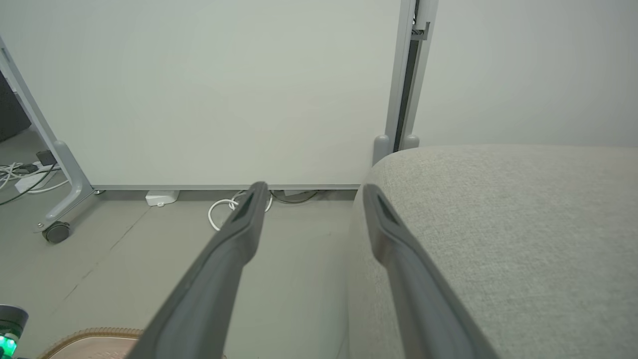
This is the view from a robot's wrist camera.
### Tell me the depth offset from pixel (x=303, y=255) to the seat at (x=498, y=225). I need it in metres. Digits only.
-0.430

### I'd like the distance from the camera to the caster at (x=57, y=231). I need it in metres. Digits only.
0.675

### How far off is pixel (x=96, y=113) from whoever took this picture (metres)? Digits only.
0.650

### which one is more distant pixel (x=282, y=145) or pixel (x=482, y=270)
pixel (x=282, y=145)

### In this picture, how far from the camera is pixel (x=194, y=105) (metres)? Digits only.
0.630

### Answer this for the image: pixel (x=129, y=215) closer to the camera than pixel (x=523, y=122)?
nope

